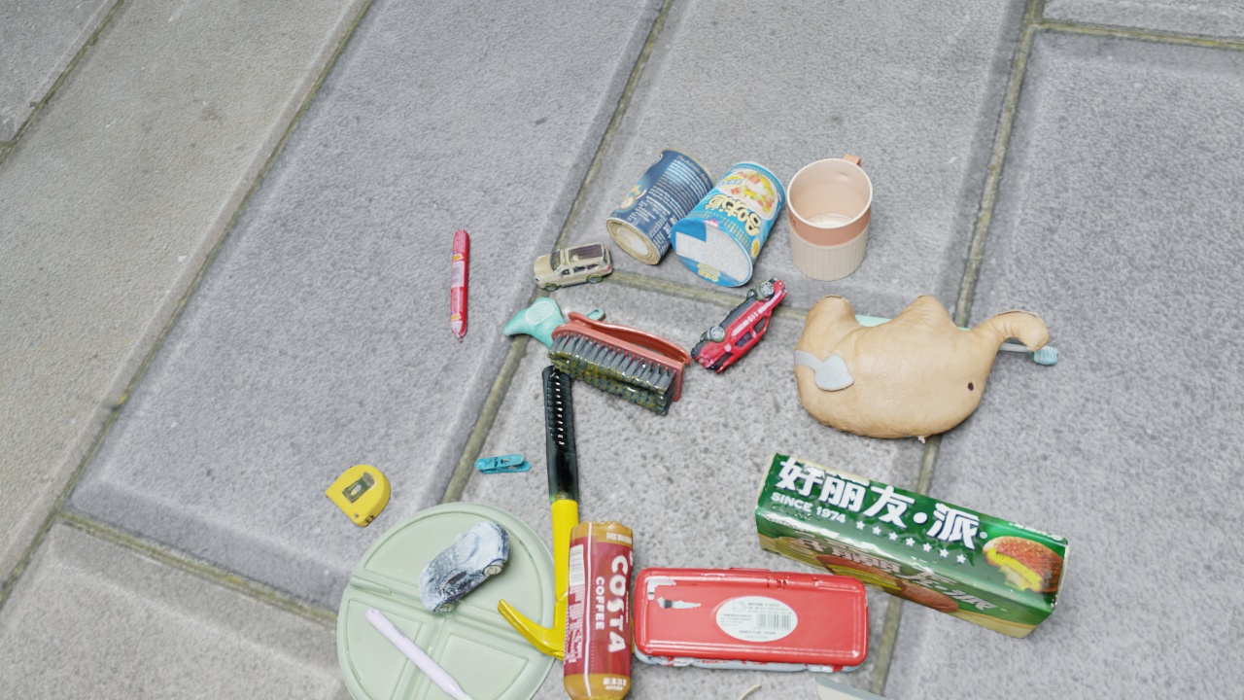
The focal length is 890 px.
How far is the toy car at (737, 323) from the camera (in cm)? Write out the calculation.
Edge pixels: (699, 364), (785, 285)
Actual size across the line of sight ≈ 12.0 cm
Apparent size = √((785 - 699)² + (364 - 285)²) = 117 px
Distance from the camera = focal length · actual size / apparent size = 890 · 12.0 / 117 = 91.3 cm
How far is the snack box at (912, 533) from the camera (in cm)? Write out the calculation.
Edge pixels: (755, 501), (1058, 594)
Actual size across the line of sight ≈ 26.9 cm
Apparent size = √((1058 - 755)² + (594 - 501)²) = 317 px
Distance from the camera = focal length · actual size / apparent size = 890 · 26.9 / 317 = 75.5 cm
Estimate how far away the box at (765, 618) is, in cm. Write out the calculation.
Edge pixels: (633, 614), (869, 621)
Actual size across the line of sight ≈ 20.6 cm
Apparent size = √((869 - 633)² + (621 - 614)²) = 236 px
Distance from the camera = focal length · actual size / apparent size = 890 · 20.6 / 236 = 77.7 cm
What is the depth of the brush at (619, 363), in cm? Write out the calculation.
Edge pixels: (552, 332), (682, 386)
Actual size across the line of sight ≈ 14.4 cm
Apparent size = √((682 - 552)² + (386 - 332)²) = 141 px
Distance from the camera = focal length · actual size / apparent size = 890 · 14.4 / 141 = 90.9 cm
